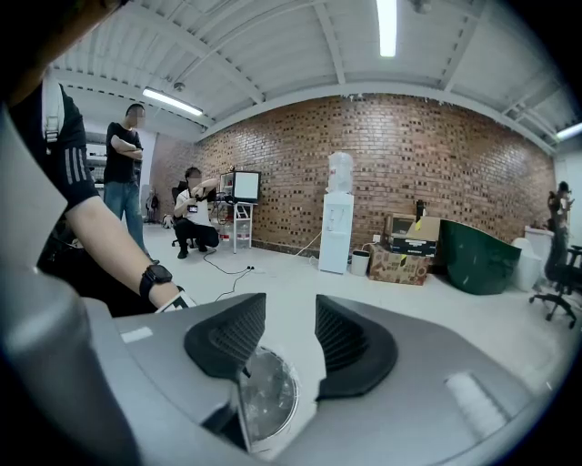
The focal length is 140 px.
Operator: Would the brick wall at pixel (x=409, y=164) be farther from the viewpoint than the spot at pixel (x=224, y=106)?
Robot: No
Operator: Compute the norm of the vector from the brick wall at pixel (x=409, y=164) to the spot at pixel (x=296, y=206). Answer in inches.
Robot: 63.3 inches
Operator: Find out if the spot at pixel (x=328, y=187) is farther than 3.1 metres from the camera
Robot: No
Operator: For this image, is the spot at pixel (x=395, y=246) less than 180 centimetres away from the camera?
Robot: Yes
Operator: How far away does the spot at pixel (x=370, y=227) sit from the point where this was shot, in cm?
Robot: 158.2 centimetres
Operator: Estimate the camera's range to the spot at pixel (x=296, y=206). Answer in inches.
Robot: 77.1 inches
